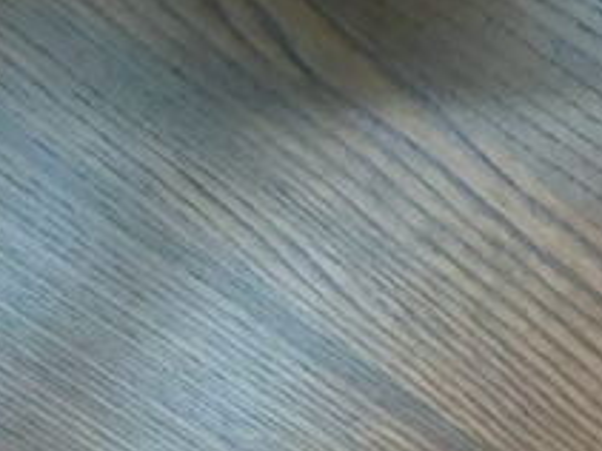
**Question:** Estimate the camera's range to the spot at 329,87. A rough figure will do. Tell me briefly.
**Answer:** The spot at 329,87 lies at roughly 23 cm from the camera.

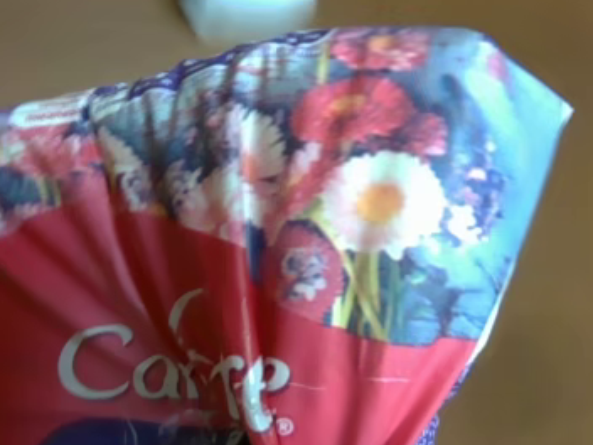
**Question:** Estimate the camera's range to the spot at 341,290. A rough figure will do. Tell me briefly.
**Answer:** The spot at 341,290 lies at roughly 8 cm from the camera.

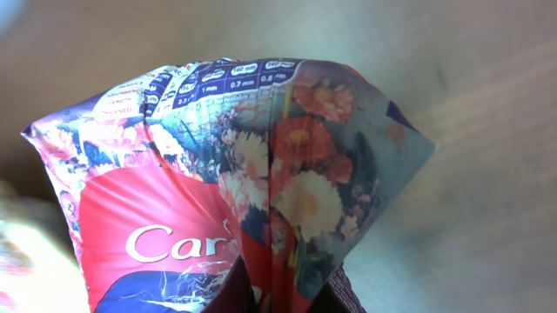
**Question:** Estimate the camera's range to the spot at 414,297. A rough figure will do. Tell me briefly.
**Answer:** The spot at 414,297 lies at roughly 20 cm from the camera.

